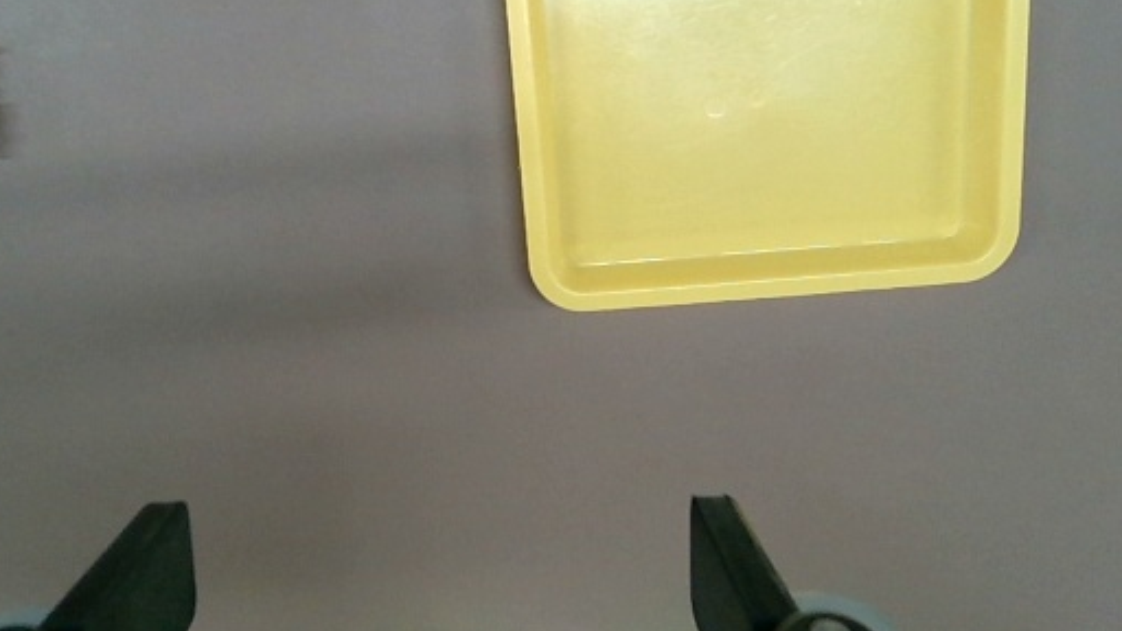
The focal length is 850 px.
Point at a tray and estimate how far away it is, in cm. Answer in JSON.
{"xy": [768, 90], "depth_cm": 57.9}
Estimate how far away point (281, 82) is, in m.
0.589
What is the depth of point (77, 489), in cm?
66.4
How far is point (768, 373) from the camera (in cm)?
62.3
